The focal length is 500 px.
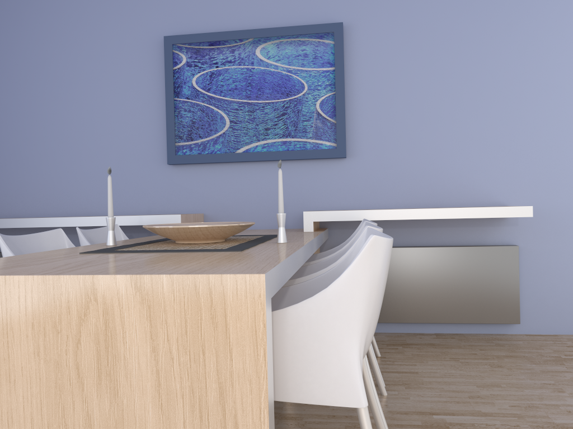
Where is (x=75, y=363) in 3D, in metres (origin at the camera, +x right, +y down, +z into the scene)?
(-0.50, 0.35, 1.17)

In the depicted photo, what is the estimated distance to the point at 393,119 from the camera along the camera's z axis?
334cm

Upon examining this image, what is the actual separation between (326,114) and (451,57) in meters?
0.90

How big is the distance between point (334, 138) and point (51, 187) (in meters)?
2.13

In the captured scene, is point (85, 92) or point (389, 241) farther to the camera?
point (85, 92)

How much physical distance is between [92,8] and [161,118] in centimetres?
98

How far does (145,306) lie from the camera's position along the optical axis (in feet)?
3.74

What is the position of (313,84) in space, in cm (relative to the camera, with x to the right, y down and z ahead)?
(18, -88, 334)

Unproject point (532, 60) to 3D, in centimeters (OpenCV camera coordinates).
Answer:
(159, -100, 321)

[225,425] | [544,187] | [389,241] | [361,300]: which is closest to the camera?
[225,425]

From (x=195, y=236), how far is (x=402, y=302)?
174 centimetres

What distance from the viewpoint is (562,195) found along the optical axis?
10.5 ft

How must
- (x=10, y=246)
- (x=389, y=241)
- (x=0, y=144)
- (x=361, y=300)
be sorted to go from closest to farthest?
(x=361, y=300), (x=389, y=241), (x=10, y=246), (x=0, y=144)

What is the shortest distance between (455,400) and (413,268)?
118cm

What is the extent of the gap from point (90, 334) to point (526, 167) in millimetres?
2946

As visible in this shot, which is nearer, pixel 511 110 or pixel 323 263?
pixel 323 263

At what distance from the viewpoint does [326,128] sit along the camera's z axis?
333 cm

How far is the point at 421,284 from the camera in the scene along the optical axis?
3.25 metres

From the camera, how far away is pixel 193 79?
136 inches

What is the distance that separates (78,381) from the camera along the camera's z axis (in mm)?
1166

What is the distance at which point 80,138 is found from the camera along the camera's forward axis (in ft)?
12.0

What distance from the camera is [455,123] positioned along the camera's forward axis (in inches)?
129

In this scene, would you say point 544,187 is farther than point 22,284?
Yes
